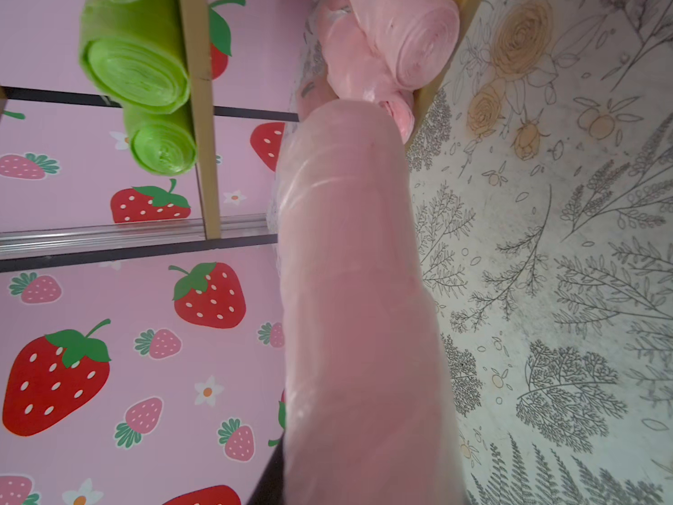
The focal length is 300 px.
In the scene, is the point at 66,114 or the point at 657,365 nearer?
the point at 657,365

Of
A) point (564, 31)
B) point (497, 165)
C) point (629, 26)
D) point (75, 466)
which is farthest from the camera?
point (75, 466)

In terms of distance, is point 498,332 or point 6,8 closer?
point 498,332

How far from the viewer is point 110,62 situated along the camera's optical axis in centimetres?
17.8

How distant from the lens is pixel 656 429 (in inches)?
5.37

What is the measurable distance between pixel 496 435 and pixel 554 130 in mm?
203

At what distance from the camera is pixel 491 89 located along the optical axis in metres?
0.20

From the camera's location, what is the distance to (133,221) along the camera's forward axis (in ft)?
2.69

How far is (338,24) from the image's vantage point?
0.26m

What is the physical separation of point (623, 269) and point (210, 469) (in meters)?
0.19

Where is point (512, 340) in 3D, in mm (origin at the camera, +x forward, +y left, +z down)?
(202, -122, 57)

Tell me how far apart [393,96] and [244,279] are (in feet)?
2.44

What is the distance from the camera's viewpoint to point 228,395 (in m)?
0.75

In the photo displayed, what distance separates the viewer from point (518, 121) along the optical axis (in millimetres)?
182

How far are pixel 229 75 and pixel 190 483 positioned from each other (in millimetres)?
611

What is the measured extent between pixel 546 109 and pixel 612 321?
0.372 ft

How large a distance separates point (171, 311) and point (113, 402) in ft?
0.67

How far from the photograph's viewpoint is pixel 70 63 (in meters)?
0.48

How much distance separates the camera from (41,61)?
18.37 inches

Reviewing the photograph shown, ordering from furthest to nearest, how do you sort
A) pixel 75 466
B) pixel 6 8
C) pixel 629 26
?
1. pixel 75 466
2. pixel 6 8
3. pixel 629 26

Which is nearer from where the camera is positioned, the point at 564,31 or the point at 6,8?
the point at 564,31

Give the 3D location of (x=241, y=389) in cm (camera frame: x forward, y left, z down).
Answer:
(76.0, 22.8, 31.1)

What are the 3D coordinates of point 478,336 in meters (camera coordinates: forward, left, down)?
(0.230, -0.111, 0.060)
